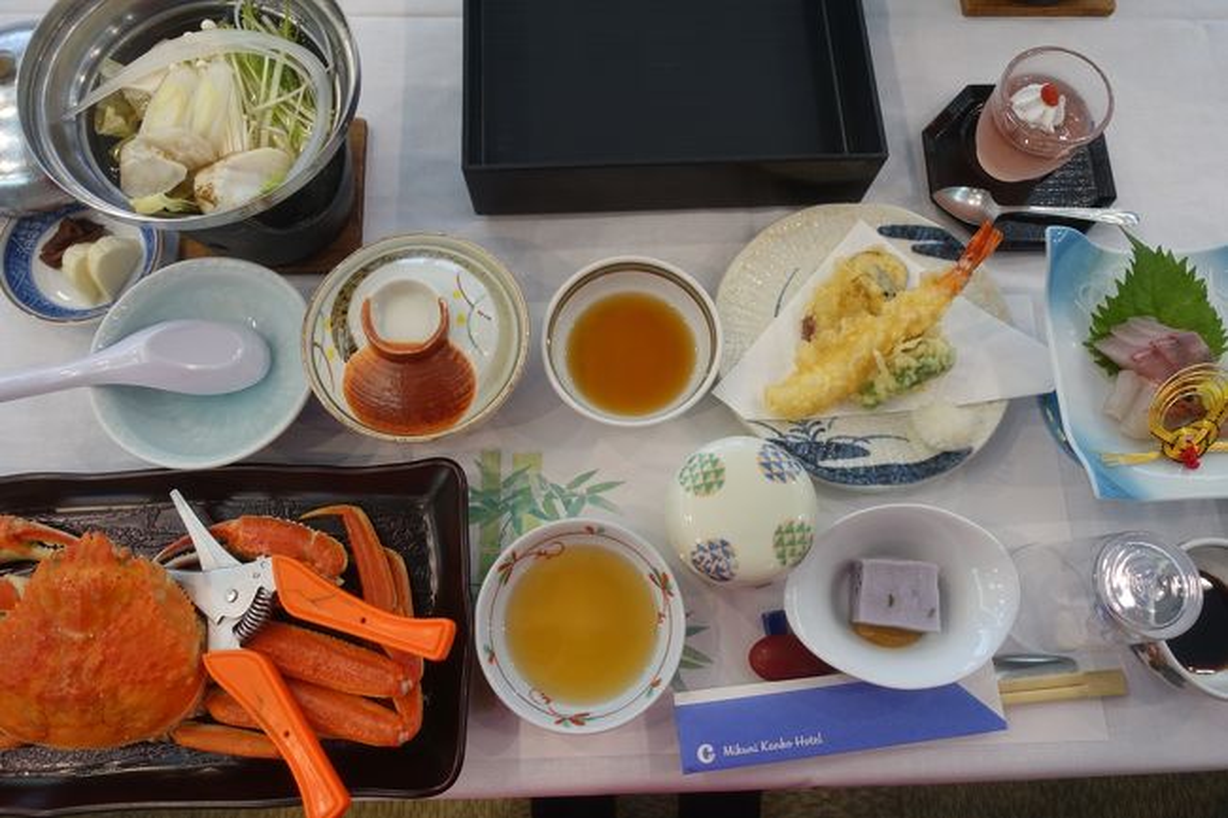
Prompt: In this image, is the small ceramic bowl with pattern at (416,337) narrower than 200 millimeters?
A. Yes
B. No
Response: A.

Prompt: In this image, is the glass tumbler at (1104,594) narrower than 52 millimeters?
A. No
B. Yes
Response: A.

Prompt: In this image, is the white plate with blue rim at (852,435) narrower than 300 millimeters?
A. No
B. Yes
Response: B.

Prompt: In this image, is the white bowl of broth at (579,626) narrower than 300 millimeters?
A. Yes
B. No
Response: A.

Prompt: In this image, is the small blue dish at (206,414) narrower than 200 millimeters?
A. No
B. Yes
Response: B.

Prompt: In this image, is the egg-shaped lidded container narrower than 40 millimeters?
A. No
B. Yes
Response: A.

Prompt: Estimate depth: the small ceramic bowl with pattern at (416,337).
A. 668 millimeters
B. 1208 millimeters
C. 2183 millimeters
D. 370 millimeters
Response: A.

